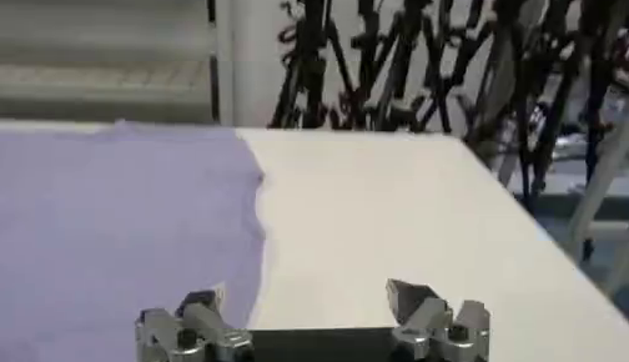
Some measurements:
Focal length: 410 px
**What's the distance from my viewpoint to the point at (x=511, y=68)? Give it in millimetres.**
Around 1228 mm.

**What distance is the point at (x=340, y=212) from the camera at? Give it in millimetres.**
Around 489 mm.

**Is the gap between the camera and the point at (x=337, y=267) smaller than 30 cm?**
No.

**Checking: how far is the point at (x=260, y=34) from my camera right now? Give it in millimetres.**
Around 1339 mm.

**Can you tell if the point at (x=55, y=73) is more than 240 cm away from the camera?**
No.

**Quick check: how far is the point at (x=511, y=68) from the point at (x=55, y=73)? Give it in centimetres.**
Around 125.6 cm.

